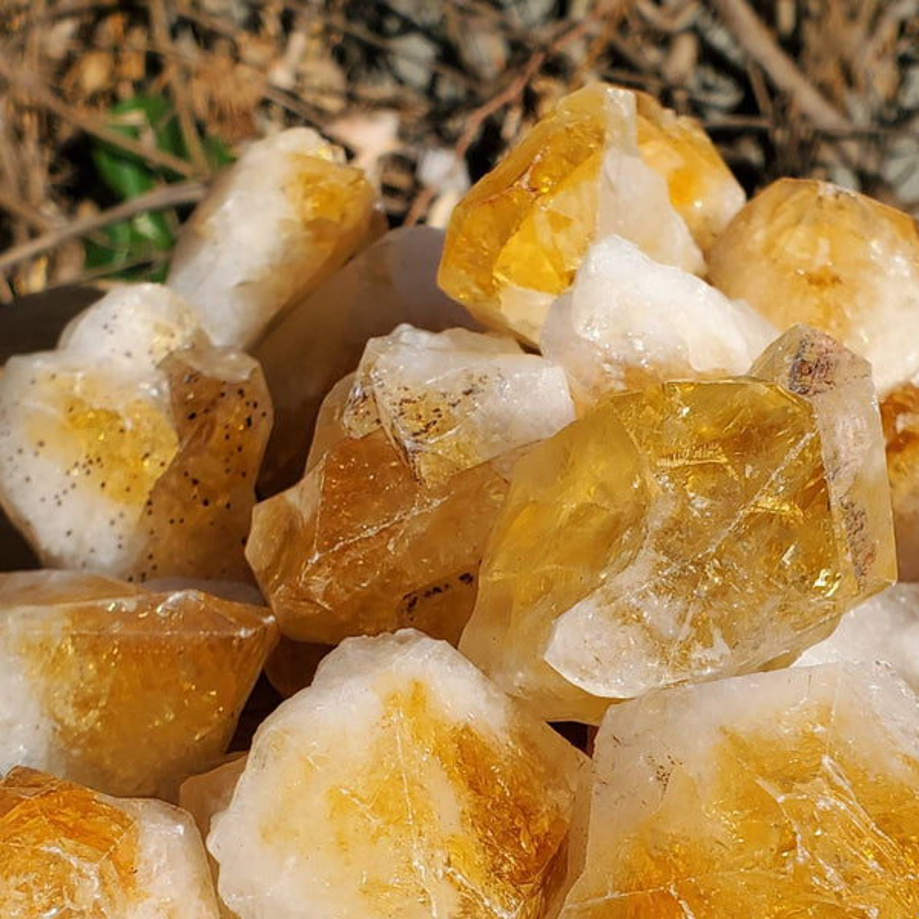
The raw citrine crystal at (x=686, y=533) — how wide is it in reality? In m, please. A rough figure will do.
0.03 meters
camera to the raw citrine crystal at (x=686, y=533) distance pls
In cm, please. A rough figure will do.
18 centimeters
